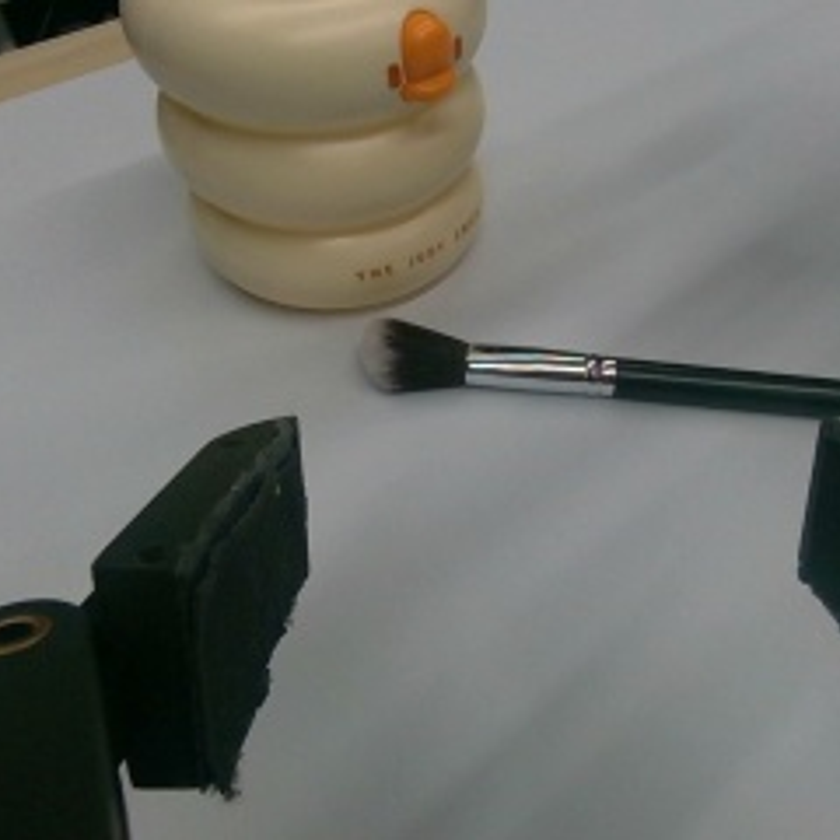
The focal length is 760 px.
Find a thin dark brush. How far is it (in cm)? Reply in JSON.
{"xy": [414, 358], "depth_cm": 23.1}
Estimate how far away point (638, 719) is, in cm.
17.8
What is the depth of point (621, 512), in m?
0.213
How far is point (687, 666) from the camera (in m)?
0.186
